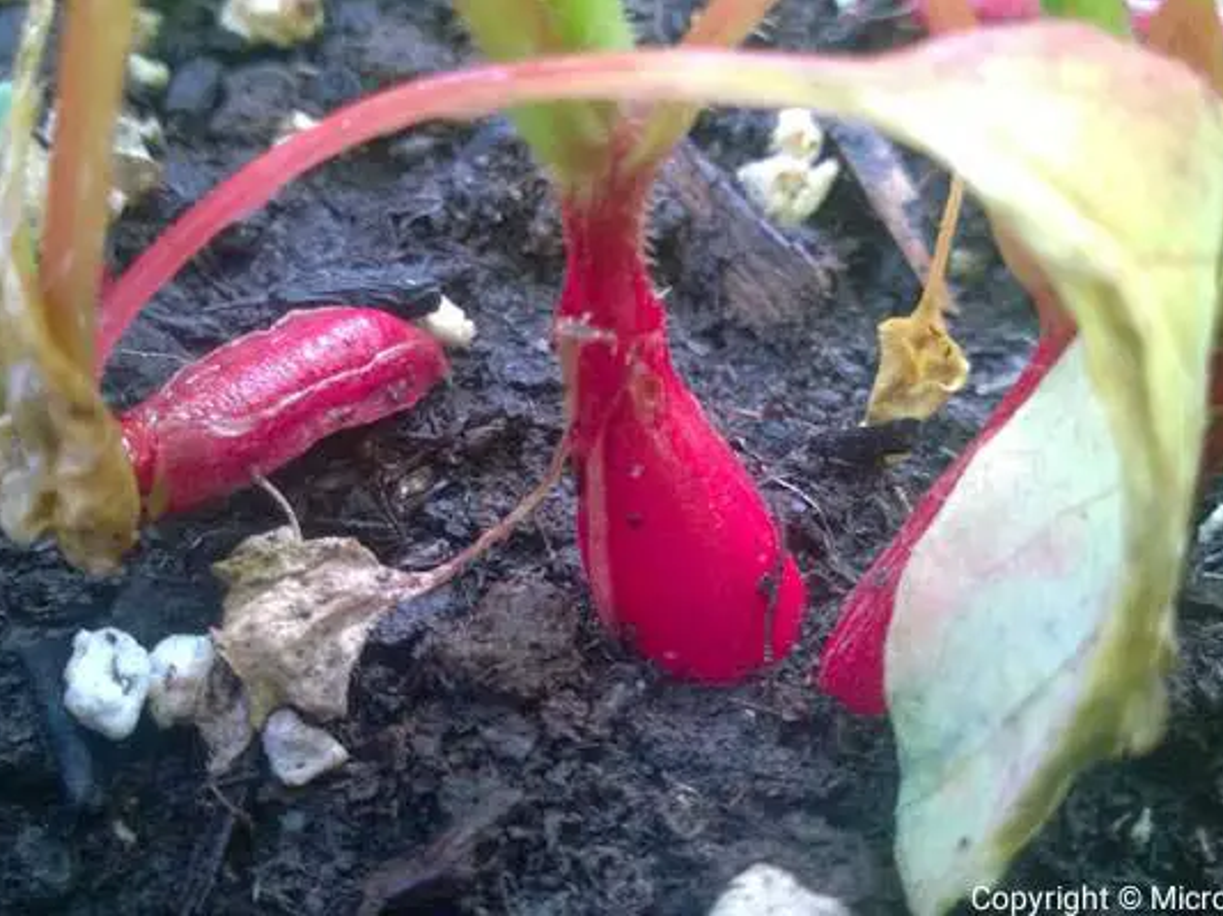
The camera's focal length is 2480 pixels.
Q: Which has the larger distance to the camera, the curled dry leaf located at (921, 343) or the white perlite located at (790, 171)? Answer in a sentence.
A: For the curled dry leaf located at (921, 343) versus the white perlite located at (790, 171), the deeper object is the white perlite.
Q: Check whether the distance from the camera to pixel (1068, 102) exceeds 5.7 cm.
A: yes
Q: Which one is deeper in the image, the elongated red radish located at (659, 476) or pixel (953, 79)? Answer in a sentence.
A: Of pixel (953, 79) and the elongated red radish located at (659, 476), the one sitting further away is the elongated red radish located at (659, 476).
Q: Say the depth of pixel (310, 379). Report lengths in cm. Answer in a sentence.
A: In this image, the depth of pixel (310, 379) is roughly 21.3 cm.
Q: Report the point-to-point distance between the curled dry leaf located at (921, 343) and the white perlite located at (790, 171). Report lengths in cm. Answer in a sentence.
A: The actual distance between the curled dry leaf located at (921, 343) and the white perlite located at (790, 171) is close to 4.8 cm.
